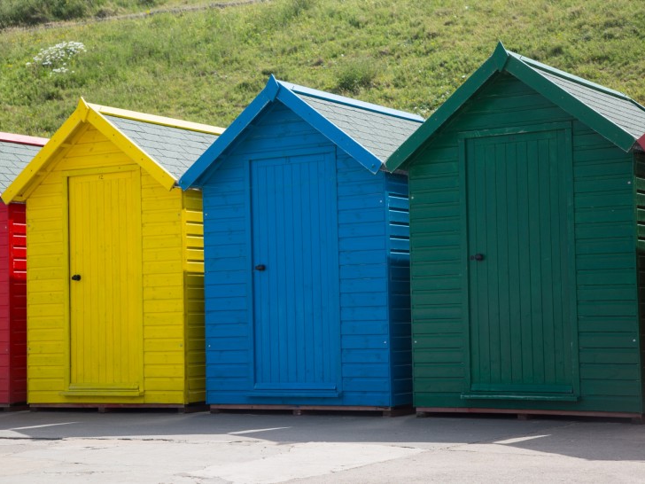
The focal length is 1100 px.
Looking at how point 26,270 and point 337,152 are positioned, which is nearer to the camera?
point 337,152

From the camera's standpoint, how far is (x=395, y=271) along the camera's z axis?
1060 cm

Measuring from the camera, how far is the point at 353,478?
6.74m

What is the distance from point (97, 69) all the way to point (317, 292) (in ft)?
96.8

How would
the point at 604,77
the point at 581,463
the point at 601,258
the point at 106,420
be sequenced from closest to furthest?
1. the point at 581,463
2. the point at 601,258
3. the point at 106,420
4. the point at 604,77

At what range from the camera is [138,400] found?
1169 centimetres

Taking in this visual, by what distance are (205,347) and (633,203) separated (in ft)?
15.4

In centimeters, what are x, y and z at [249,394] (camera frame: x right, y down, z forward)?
(-74, 154, 1114)

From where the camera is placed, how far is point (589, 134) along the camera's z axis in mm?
9509

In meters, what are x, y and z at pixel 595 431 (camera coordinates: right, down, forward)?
(2.17, 1.50, 8.75)

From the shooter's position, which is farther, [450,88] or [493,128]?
[450,88]

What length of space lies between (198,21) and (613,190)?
3471cm

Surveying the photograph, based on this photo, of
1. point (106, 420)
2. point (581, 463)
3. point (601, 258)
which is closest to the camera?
point (581, 463)

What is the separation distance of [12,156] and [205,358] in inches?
159

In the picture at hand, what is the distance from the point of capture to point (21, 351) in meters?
12.7

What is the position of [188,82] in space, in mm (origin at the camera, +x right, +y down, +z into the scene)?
(-4462, -5287, 36670)

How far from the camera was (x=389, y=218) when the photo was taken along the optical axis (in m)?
10.5

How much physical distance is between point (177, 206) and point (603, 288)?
4571 mm

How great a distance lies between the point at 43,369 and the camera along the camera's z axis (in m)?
12.4

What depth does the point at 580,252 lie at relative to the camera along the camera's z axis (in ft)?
31.2

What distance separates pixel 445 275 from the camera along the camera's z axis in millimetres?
10169

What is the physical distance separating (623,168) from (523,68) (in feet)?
4.15

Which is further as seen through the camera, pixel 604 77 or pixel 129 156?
pixel 604 77
